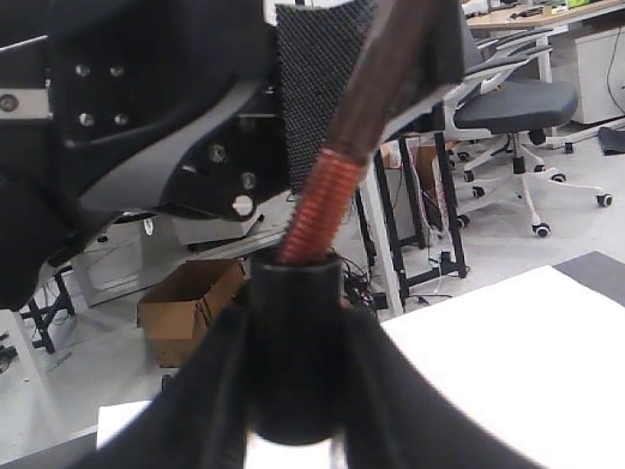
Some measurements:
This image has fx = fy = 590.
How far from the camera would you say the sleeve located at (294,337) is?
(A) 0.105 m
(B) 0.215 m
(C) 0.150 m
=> (A)
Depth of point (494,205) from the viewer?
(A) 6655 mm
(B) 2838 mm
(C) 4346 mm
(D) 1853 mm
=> (B)
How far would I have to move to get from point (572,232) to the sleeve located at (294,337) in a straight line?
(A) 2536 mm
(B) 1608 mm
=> (A)
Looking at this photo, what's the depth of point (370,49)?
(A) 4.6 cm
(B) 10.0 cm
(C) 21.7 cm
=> (B)
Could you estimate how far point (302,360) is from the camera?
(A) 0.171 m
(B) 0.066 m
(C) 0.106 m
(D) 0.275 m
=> (C)
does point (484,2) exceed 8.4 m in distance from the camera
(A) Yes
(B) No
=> (B)
